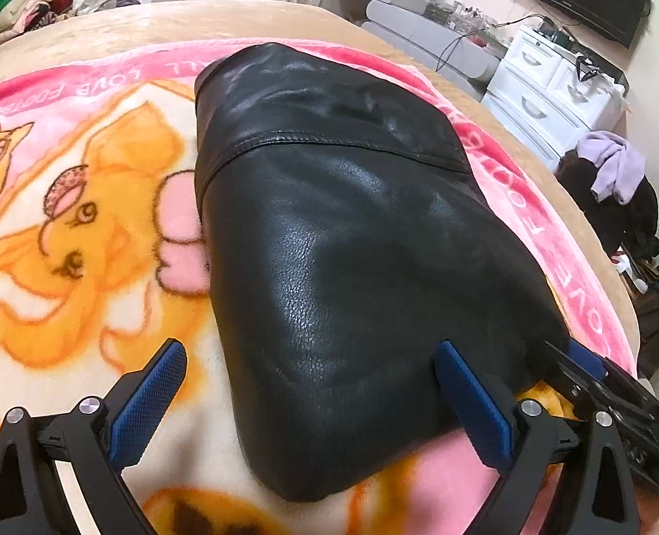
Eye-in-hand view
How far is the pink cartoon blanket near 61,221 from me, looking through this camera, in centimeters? Around 18.0 centimeters.
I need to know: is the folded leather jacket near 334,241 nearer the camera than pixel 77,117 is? Yes.
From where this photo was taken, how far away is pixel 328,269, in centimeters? The depth is 12.1 centimeters.
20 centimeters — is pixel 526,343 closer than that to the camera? Yes.
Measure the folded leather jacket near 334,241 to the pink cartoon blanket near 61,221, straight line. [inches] They're about 9.1 inches apart.
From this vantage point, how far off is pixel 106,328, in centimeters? The camera is 15.3 centimeters from pixel 106,328.
